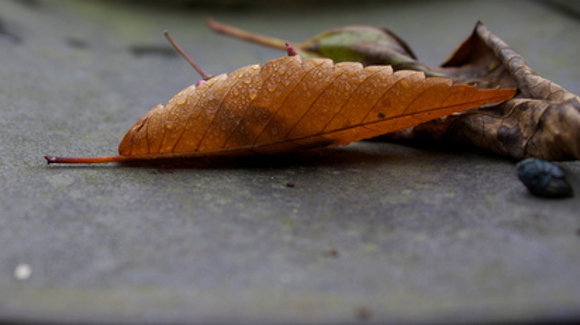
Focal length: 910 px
**Question:** When you look at this picture and think about how far things are from the camera, which would you say is nearer, the leaf stem seen at (245, 35) or the small dark pebble seen at (544, 179)? Reply in plain English.
**Answer:** Pretty sure it's the small dark pebble.

